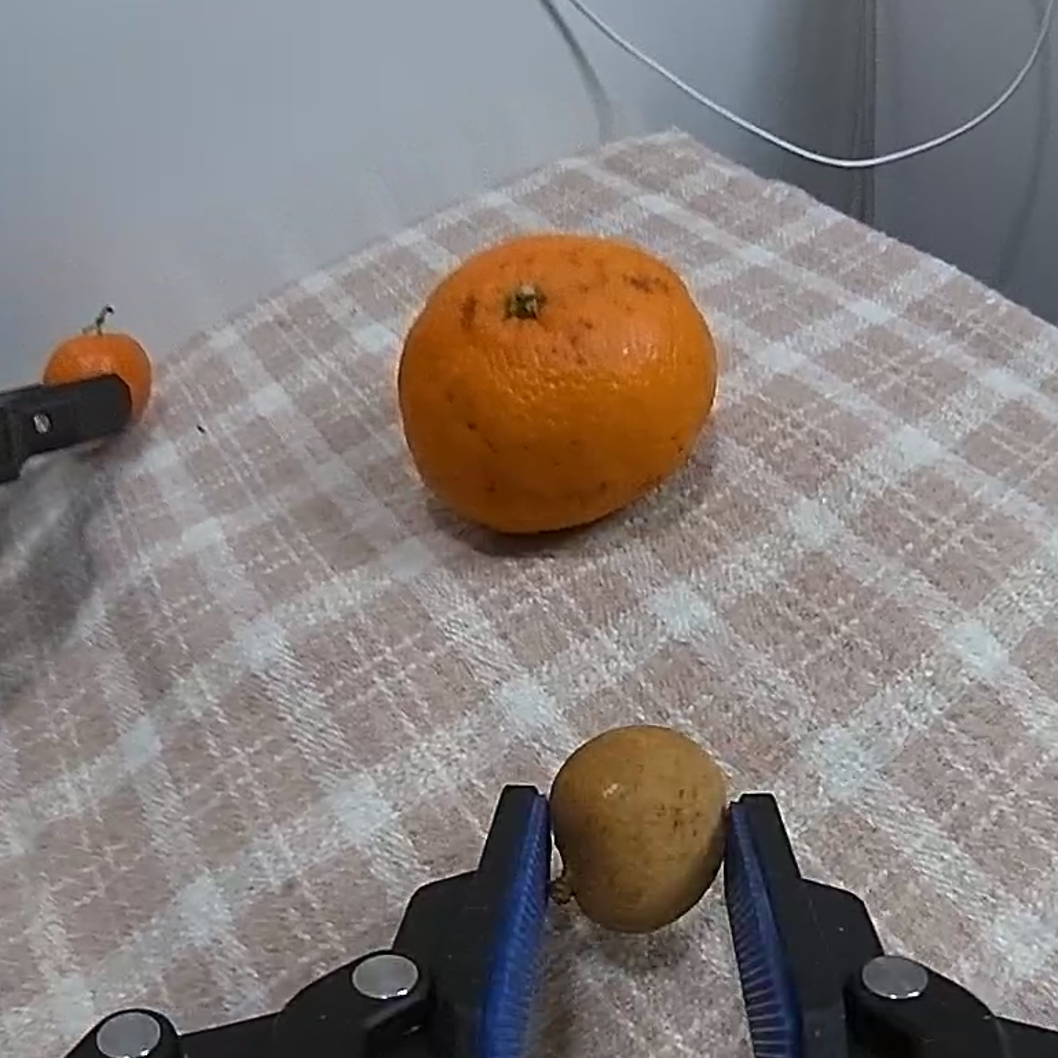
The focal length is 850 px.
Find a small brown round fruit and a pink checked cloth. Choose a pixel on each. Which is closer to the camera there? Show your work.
Small brown round fruit: at (636, 826), depth ~ 11.0 cm
Pink checked cloth: at (967, 557), depth ~ 17.7 cm
Comparison: 11.0 < 17.7
Closer to the camera: small brown round fruit
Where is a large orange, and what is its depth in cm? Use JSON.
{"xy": [555, 402], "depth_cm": 16.1}
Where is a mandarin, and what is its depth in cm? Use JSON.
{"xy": [92, 365], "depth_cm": 21.2}
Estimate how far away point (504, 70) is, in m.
0.289
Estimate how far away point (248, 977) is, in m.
0.134
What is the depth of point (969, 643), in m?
0.165
